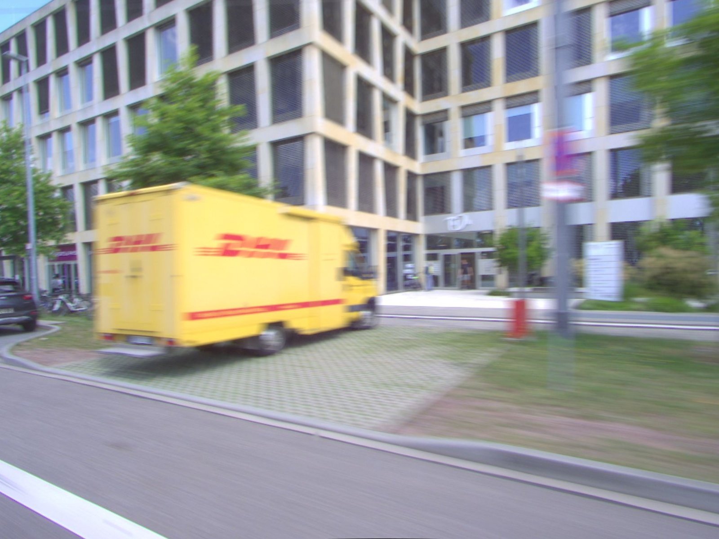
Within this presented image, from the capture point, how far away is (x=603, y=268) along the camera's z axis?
46.9ft

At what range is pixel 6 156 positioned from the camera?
20320 millimetres

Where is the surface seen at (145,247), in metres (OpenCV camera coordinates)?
(-3.27, -0.33, 6.96)

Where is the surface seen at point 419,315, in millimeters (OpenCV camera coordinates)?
(1898, 1400, 13664)

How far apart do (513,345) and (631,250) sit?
18400 mm

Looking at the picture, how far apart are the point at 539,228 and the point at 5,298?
69.9 feet

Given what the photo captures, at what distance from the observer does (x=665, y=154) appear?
24.0 feet

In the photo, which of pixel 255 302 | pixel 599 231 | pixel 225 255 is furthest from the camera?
pixel 599 231

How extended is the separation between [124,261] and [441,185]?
2333cm

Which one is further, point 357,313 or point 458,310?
point 458,310

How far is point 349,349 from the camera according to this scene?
8.42 meters

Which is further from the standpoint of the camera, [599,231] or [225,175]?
[599,231]

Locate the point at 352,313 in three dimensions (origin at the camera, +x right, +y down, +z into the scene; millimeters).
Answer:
(-173, 1038, 10876)

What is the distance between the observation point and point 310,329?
9.16 meters

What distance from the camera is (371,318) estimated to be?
1162 centimetres

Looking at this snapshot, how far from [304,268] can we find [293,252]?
0.47 metres

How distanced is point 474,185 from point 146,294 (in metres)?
23.1

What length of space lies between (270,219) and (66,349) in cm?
511

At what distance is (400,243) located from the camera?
87.3ft

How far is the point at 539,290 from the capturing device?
20438mm

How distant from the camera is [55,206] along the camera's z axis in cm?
2108

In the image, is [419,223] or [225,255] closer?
[225,255]

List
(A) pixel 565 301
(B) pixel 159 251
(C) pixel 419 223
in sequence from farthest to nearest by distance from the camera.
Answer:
(C) pixel 419 223 → (A) pixel 565 301 → (B) pixel 159 251
